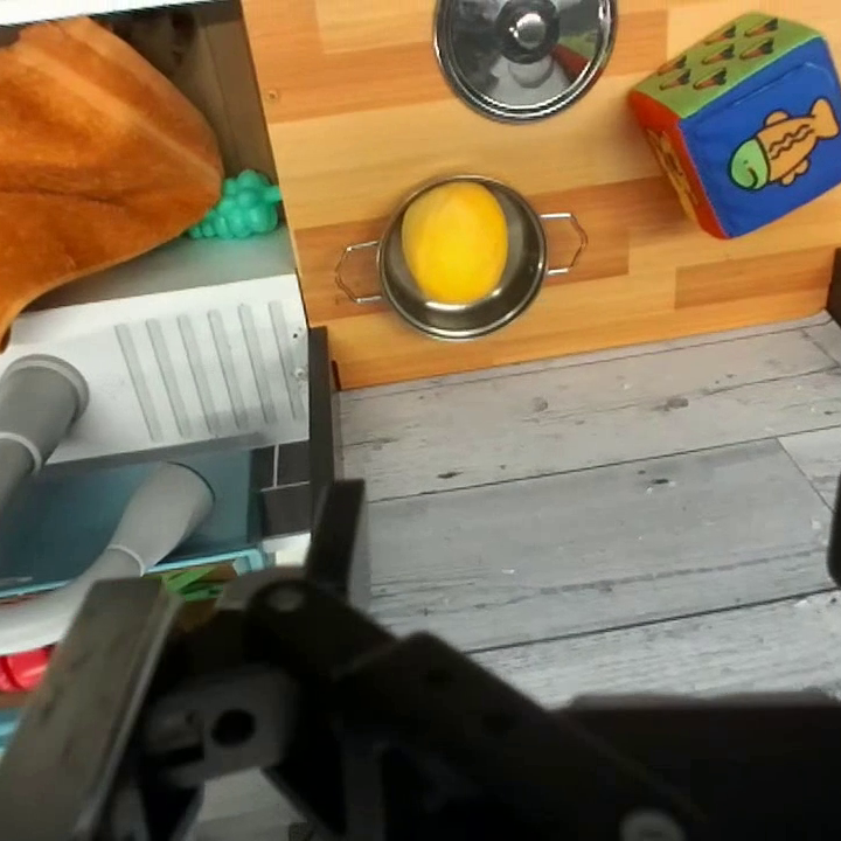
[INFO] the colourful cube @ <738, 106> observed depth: 0.406 m
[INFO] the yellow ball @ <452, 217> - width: 0.057 m
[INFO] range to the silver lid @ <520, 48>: 0.461 m
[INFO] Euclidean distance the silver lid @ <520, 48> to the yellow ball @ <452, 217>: 0.099 m
